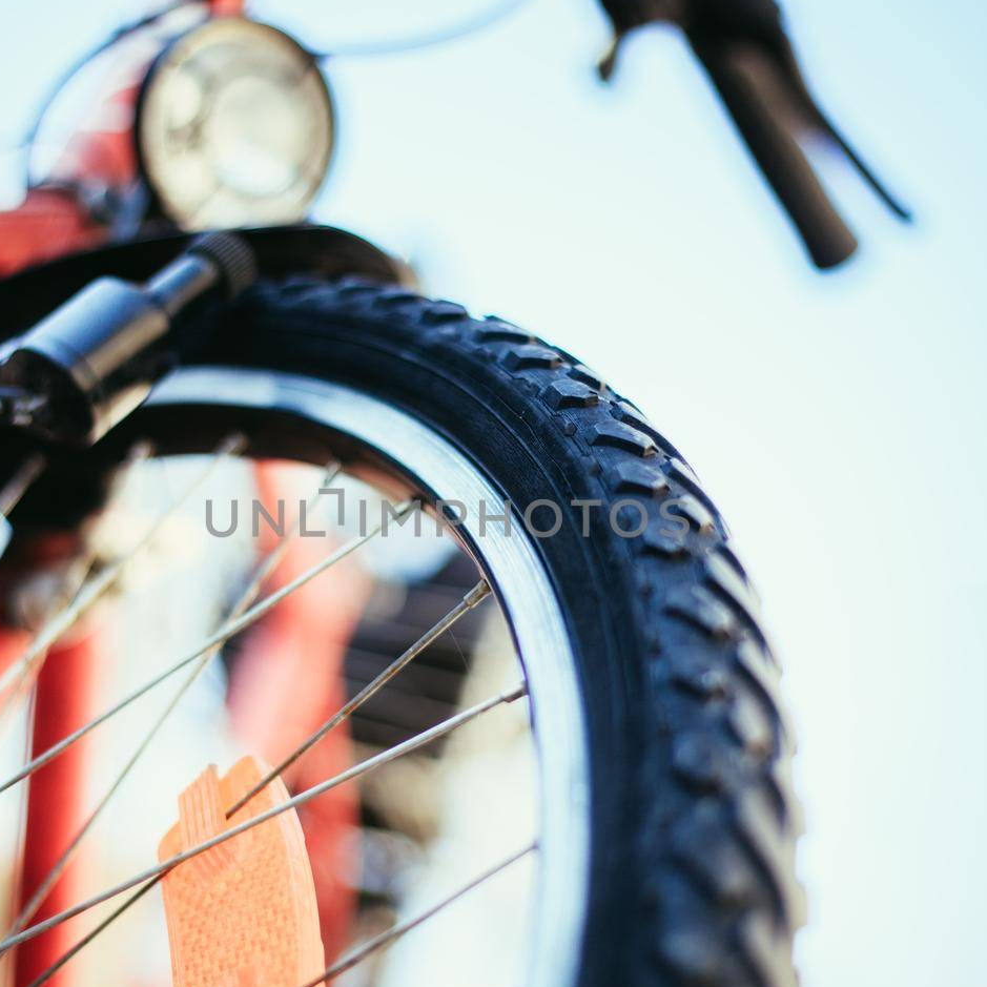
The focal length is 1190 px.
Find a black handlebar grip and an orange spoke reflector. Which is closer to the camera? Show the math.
Black handlebar grip: at (777, 142), depth ≈ 41.9 cm
Orange spoke reflector: at (243, 944), depth ≈ 26.2 cm
Depths: 26.2 < 41.9
Closer to the camera: orange spoke reflector
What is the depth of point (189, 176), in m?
0.488
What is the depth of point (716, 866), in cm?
20.4
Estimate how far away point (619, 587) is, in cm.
24.1
